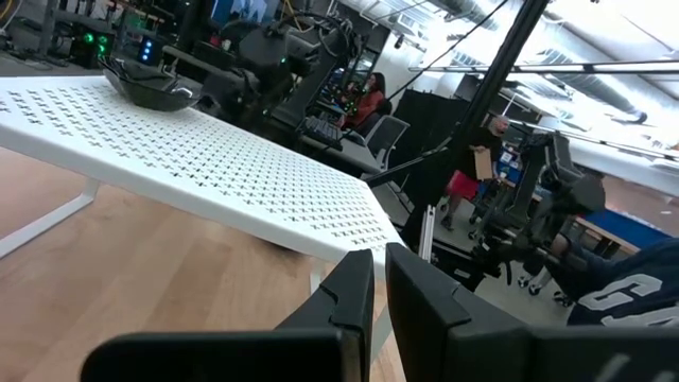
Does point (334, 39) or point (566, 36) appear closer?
point (334, 39)

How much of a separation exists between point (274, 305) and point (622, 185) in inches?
194.36

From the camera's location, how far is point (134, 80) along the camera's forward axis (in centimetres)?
32.2

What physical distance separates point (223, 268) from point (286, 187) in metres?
0.159

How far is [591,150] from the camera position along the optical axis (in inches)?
167.06

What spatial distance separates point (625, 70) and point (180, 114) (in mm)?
4684

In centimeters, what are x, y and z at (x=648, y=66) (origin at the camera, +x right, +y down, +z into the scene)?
(308.0, -128.7, 341.9)

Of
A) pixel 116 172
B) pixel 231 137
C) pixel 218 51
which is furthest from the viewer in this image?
pixel 218 51

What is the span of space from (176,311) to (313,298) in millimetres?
289

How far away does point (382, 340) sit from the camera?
26.9 cm

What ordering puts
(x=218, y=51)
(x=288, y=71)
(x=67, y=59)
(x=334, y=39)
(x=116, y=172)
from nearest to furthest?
1. (x=116, y=172)
2. (x=288, y=71)
3. (x=334, y=39)
4. (x=218, y=51)
5. (x=67, y=59)

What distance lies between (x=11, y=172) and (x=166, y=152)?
27.2cm

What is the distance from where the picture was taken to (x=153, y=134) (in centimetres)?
26.4

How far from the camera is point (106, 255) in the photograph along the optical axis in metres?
0.329

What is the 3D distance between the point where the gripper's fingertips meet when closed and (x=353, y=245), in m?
0.138

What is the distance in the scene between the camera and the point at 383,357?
0.372 m

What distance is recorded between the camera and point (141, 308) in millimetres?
292

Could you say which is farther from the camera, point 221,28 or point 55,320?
point 221,28

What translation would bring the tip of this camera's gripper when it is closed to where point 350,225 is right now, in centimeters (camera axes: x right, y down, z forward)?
(-0.3, 0.6, 17.0)

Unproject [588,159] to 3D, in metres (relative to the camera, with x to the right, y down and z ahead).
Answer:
(3.073, -0.432, 4.250)

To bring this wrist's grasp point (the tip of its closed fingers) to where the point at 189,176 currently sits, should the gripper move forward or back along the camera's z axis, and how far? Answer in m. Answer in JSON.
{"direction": "forward", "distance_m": 0.115}

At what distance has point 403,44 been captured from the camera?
4225 millimetres

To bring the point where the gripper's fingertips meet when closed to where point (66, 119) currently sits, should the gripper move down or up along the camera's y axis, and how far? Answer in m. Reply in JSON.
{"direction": "up", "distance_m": 0.066}

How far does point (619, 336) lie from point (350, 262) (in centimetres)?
6.1

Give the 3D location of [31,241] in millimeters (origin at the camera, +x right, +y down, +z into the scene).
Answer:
(-279, 42, 304)

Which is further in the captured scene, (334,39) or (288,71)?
(334,39)

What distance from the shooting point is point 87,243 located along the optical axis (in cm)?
33.0
